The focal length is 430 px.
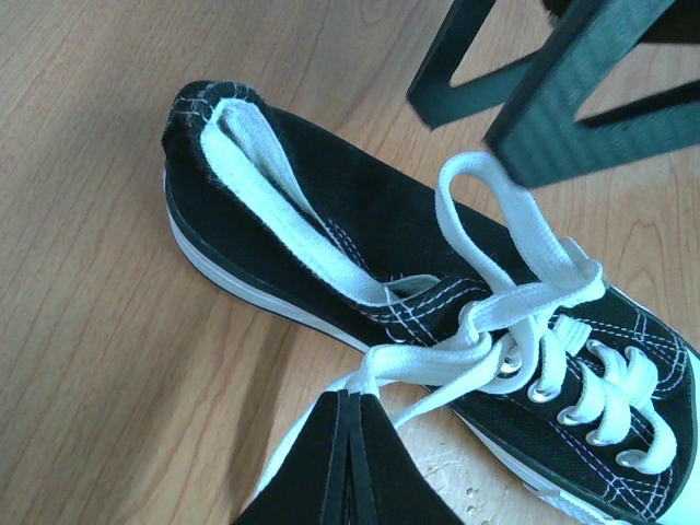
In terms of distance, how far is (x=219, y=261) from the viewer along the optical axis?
0.436 ft

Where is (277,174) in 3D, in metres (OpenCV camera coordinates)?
(-0.019, -0.025, 0.121)

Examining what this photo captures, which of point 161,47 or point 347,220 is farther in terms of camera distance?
point 161,47

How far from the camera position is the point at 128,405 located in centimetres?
13.9

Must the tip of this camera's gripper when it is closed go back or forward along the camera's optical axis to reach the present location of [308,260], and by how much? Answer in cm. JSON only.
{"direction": "forward", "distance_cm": 2.1}

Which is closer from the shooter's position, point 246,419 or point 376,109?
point 246,419

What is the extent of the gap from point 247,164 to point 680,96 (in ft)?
0.316

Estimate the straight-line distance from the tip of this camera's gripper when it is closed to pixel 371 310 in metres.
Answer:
0.030

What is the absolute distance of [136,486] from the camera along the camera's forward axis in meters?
0.135

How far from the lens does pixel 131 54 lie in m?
0.164

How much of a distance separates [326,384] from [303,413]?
0.013m

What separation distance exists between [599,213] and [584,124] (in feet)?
0.520

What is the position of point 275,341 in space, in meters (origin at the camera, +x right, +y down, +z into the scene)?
(-0.026, 0.028, 0.157)

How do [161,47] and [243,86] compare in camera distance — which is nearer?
[243,86]

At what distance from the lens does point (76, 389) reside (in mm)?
135

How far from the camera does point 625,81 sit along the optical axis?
250mm

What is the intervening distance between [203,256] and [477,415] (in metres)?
0.104

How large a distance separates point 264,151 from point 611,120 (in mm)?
81

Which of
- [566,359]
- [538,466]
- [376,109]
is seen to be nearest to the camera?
[566,359]

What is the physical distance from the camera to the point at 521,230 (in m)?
0.117

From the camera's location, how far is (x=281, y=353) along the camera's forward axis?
15.7 cm

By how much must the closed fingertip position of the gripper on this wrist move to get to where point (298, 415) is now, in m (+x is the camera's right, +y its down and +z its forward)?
(-0.018, 0.020, 0.059)

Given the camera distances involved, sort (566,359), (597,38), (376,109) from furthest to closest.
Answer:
(376,109), (566,359), (597,38)

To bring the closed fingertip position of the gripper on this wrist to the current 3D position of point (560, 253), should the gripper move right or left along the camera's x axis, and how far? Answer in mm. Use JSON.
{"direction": "right", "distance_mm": 55}

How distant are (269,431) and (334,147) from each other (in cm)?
10.2

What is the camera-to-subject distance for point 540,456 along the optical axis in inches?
5.68

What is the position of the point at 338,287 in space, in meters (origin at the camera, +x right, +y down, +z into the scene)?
(-0.002, 0.006, 0.118)
